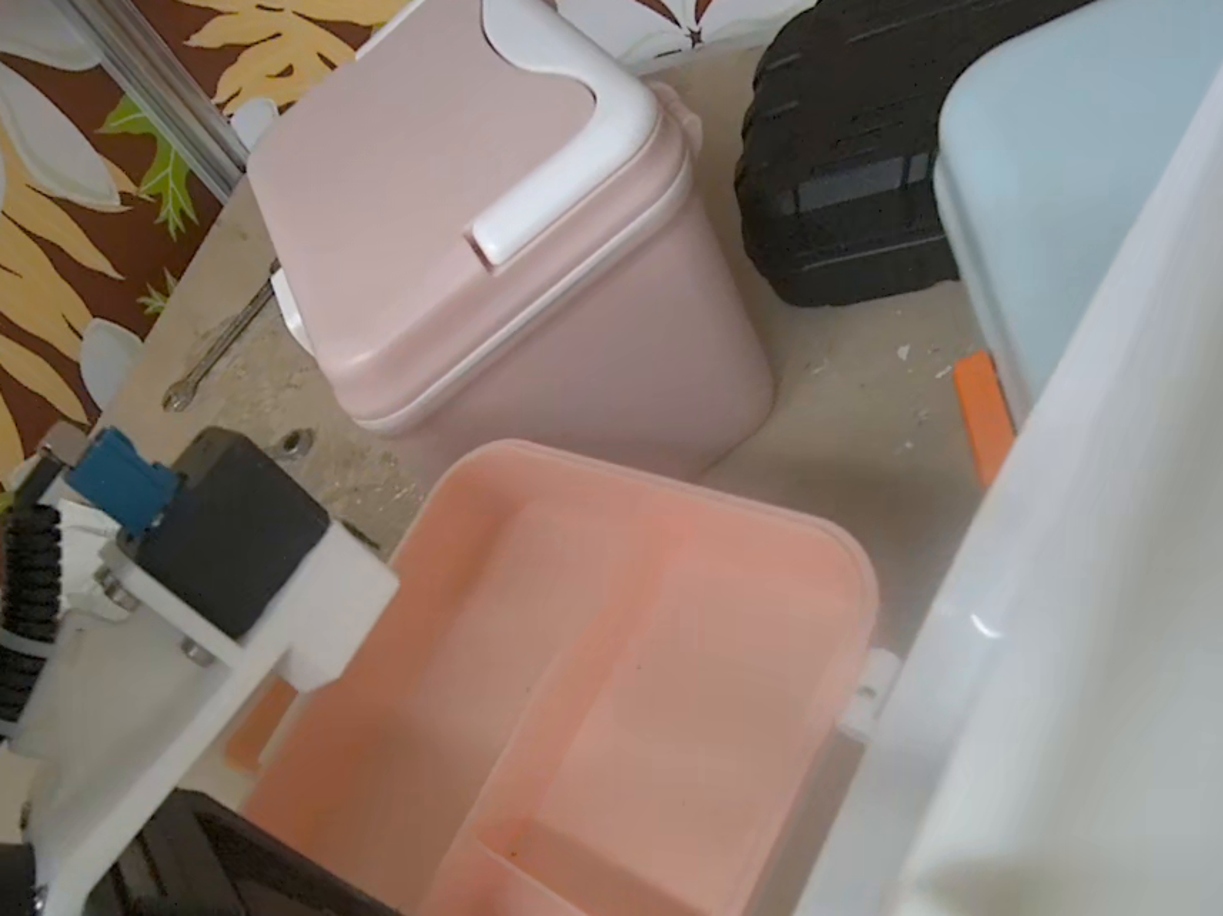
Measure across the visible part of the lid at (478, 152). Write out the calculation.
Actual size ≈ 14.5 cm
Opposite edges: (301, 311), (597, 47)
Apparent size = √((597 − 301)² + (311 − 47)²) = 397 px
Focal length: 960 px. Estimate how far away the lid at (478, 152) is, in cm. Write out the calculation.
Depth = focal length × actual size ÷ apparent size = 960 × 14.5 ÷ 397 = 35.1 cm
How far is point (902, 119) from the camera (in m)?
0.39
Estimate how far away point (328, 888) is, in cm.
23.7
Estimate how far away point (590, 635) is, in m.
0.29
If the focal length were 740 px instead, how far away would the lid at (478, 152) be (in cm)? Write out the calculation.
Depth = focal length × actual size ÷ apparent size = 740 × 14.5 ÷ 397 = 27.0 cm
